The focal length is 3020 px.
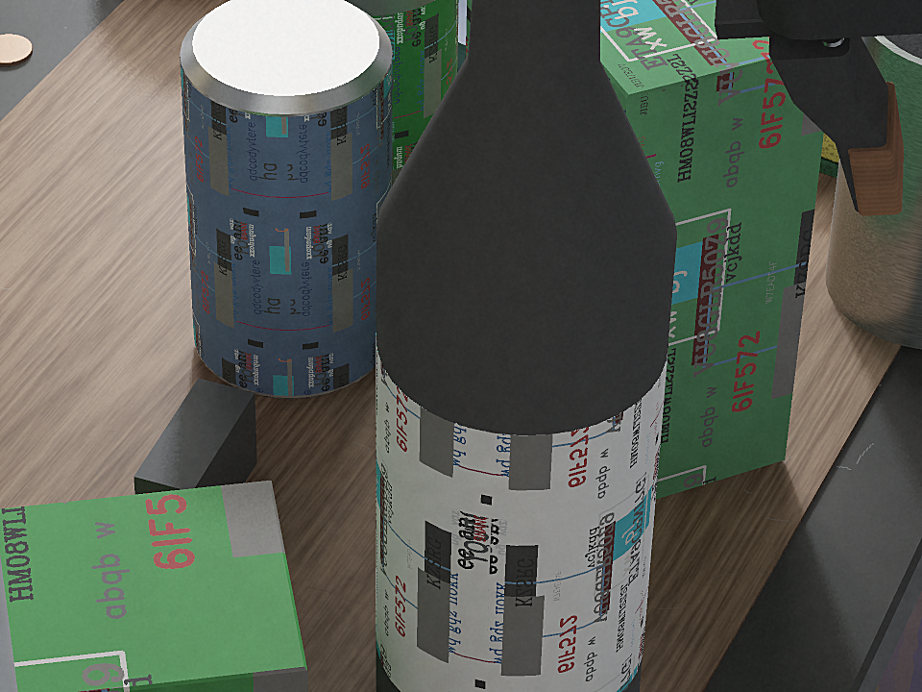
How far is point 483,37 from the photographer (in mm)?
713

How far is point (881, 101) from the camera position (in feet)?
2.25

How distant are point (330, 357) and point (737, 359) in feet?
0.45

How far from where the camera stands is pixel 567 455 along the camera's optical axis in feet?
2.50

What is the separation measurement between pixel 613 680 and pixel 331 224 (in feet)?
0.63

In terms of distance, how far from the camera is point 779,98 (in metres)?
0.87

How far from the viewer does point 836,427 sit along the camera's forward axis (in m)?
0.99

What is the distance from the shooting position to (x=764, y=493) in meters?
0.96

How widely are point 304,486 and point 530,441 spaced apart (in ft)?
0.70

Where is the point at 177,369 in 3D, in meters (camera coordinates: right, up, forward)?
(-0.094, -0.008, 1.003)

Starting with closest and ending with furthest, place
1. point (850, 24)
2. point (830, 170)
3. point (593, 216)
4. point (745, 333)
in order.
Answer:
point (850, 24)
point (593, 216)
point (745, 333)
point (830, 170)

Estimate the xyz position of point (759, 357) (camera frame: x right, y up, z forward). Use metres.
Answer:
(0.093, -0.003, 0.937)

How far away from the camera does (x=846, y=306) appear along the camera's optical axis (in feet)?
3.37

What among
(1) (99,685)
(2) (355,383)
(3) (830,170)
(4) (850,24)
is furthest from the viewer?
(3) (830,170)

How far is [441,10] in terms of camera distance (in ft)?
3.40

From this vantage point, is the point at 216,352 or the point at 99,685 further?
the point at 216,352

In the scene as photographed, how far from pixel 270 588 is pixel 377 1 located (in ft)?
0.86

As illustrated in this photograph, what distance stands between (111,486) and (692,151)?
0.22m

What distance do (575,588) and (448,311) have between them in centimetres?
9.9

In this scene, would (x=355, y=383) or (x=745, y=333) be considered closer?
(x=745, y=333)

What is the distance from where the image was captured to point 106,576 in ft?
2.74

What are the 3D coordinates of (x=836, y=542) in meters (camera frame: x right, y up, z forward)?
(0.118, -0.062, 0.948)
